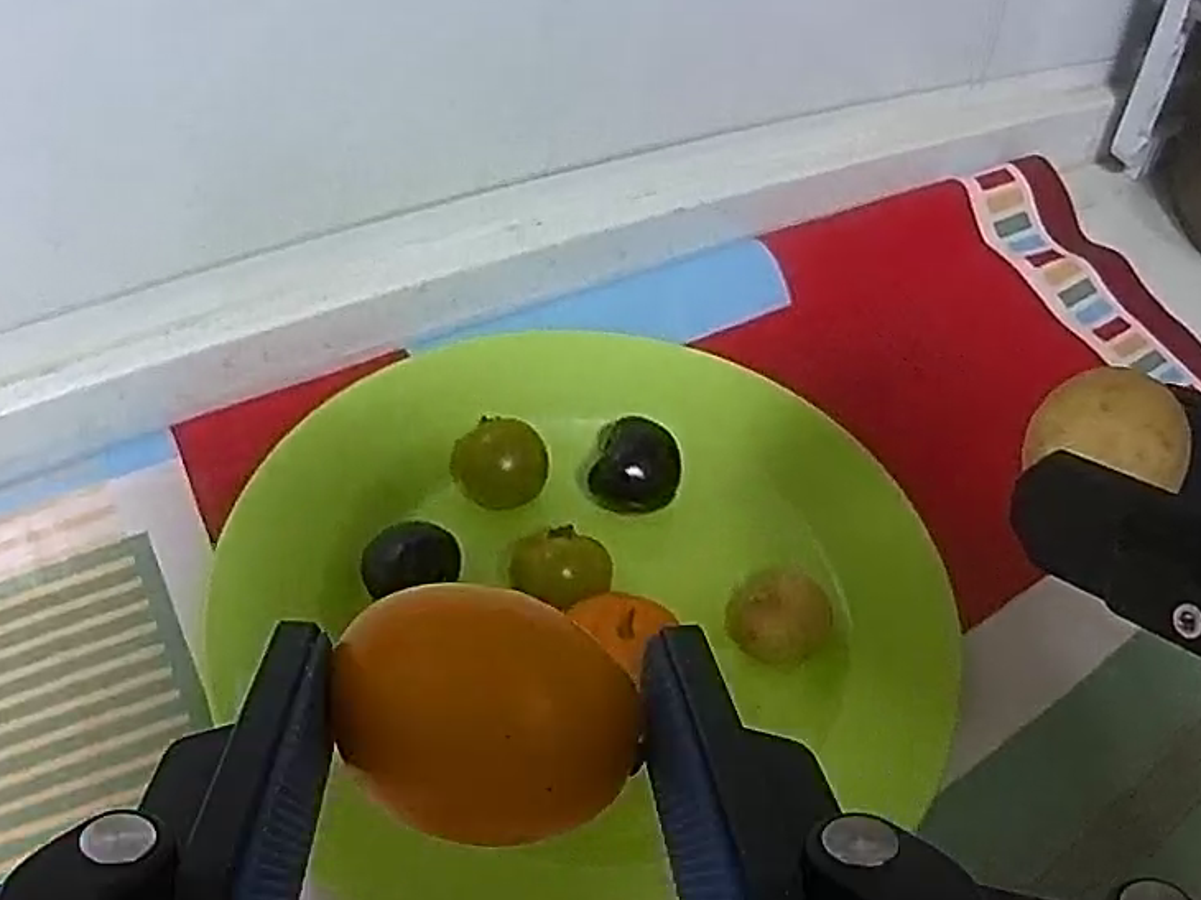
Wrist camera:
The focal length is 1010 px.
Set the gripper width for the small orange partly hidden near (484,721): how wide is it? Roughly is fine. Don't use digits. Thirty-three millimetres.
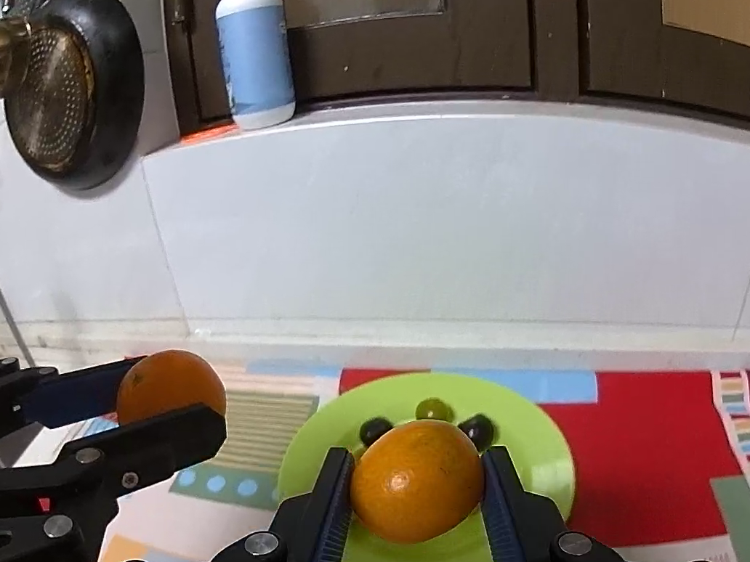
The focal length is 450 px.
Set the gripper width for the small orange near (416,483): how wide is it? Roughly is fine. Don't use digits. Thirty-two millimetres.
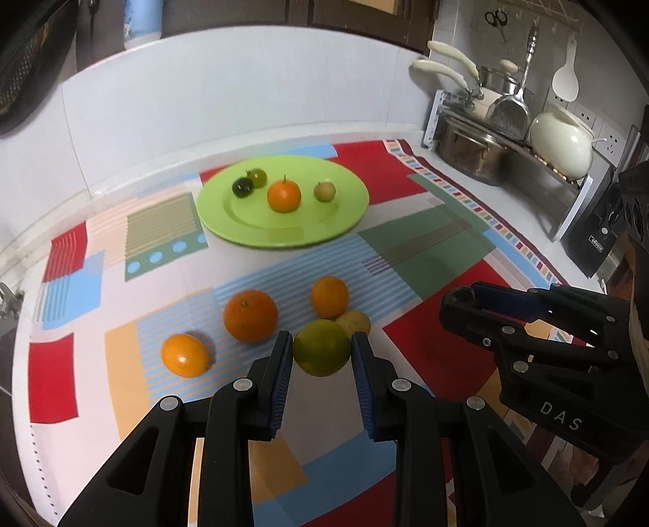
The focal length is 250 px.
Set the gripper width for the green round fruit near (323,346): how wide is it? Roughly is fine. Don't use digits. Twenty-seven millimetres.
